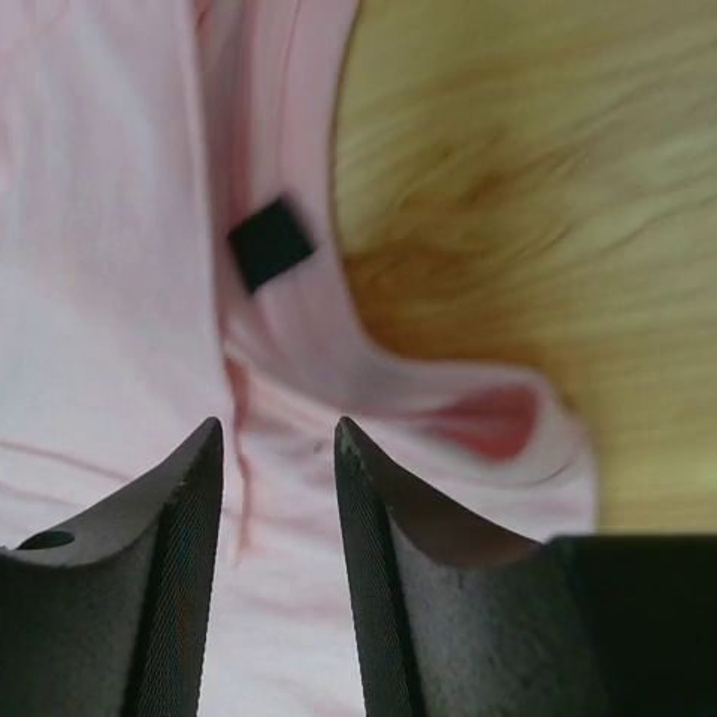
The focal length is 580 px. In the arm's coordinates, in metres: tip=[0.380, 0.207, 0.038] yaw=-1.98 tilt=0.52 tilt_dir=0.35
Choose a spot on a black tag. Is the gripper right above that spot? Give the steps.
Black tag: at (271, 244)
Going straight down, the gripper lands at: (302, 400)
Gap right in the picture ≈ -0.009 m
Gap up in the picture ≈ 0.044 m
Picture right, in the arm's axes = (cos(yaw), sin(yaw)) = (cos(-1.98), sin(-1.98)) = (-0.398, -0.917)
Picture up, in the arm's axes = (-sin(yaw), cos(yaw)) = (0.917, -0.398)
Move = gap right × picture right + gap up × picture up = -0.009 × (-0.398, -0.917) + 0.044 × (0.917, -0.398) = (0.044, -0.009) m
Target = tip + move = (0.380, 0.207) + (0.044, -0.009) = (0.424, 0.198) m
Distance to move = √(0.044² + (-0.009)²) = 0.045 m
Lined up (within 0.02 m)? 0.045 ≥ 0.02, so no
